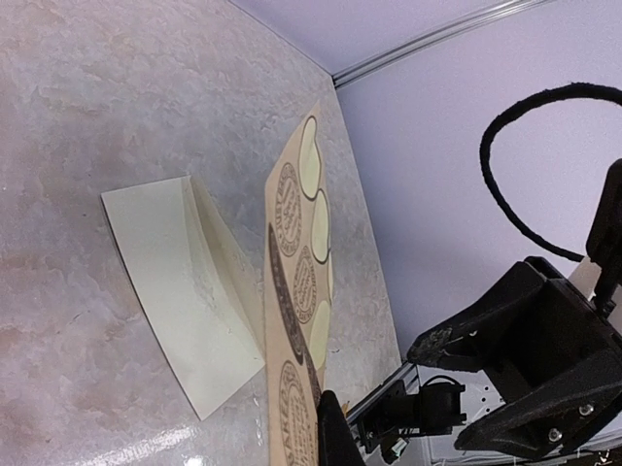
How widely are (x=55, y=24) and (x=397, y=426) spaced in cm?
73.1

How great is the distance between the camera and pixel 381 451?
49.8 centimetres

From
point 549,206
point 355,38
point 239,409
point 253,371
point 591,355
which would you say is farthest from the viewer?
point 355,38

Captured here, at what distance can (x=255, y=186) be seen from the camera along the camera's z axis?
1.430 feet

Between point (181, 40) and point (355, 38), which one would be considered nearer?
point (181, 40)

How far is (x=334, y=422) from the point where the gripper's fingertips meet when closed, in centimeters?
2.1

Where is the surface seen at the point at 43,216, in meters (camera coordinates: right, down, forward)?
(-0.204, -0.013, 0.205)

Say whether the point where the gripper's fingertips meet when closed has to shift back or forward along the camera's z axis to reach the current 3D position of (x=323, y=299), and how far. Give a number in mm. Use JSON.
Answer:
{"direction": "forward", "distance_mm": 19}

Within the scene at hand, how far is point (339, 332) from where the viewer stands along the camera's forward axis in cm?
50.6

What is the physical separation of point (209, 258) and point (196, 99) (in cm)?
19.8

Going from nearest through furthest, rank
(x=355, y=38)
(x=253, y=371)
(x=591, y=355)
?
(x=591, y=355), (x=253, y=371), (x=355, y=38)

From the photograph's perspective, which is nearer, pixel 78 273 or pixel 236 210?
pixel 78 273

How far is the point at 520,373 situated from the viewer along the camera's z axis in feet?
0.481

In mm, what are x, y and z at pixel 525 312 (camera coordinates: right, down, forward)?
(109, 40, 150)

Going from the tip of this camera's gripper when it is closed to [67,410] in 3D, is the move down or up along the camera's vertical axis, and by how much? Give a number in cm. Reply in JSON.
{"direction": "down", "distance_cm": 7.5}

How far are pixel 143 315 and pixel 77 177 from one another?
12.9 centimetres

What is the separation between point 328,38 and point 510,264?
0.638 m

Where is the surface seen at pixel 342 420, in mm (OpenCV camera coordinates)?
(7, 46, 75)

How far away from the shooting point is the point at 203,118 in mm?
386

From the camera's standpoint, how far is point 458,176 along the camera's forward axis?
70.4cm

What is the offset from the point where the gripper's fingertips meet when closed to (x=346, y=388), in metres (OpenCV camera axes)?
(0.050, 0.182, 0.384)

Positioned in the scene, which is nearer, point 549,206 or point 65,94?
point 65,94

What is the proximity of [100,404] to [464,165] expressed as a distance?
75.3 centimetres

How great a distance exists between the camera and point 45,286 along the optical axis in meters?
0.194

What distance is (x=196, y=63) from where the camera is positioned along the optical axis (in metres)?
0.398

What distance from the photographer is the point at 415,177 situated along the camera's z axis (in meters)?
0.759

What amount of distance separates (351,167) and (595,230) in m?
0.635
